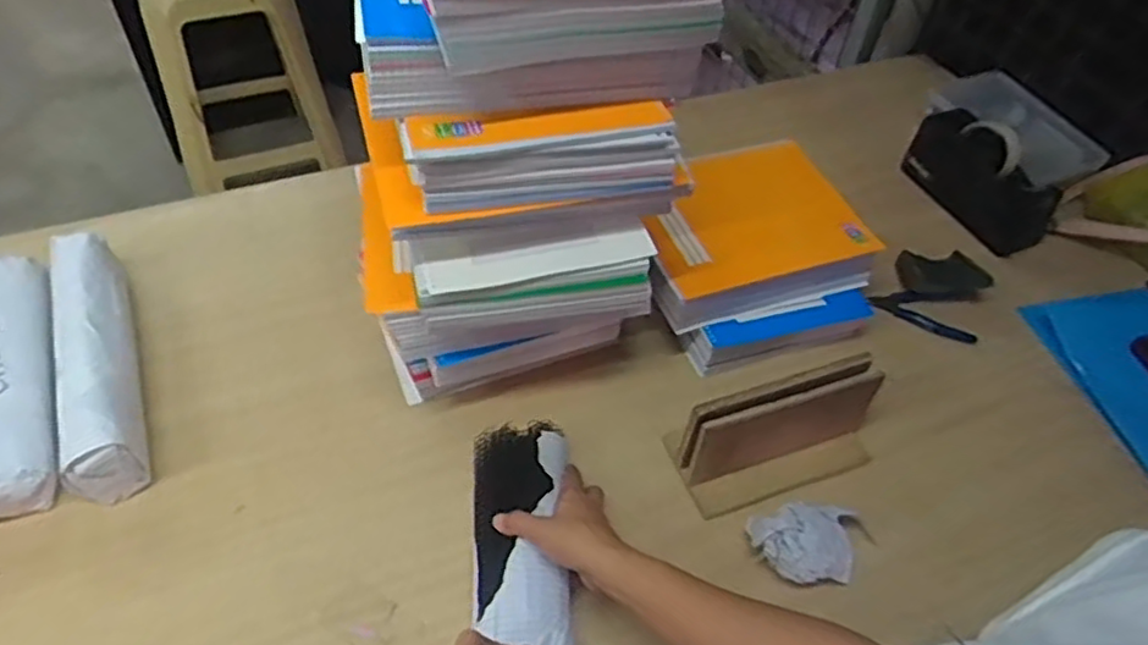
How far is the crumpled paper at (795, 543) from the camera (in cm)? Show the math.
Opposite edges: (746, 523), (858, 523)
True span ≈ 10.8 cm
Span in pixels = 858 - 746 = 112 px
Focal length ≈ 760 px
Depth = focal length * true span / span in pixels = 760 * 10.8 / 112 = 73.3 cm
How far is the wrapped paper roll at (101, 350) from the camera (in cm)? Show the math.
Opposite edges: (78, 231), (109, 504)
True span ≈ 28.9 cm
Span in pixels = sqrt((109 - 78)^2 + (504 - 231)^2) = 275 px
Depth = focal length * true span / span in pixels = 760 * 28.9 / 275 = 79.9 cm
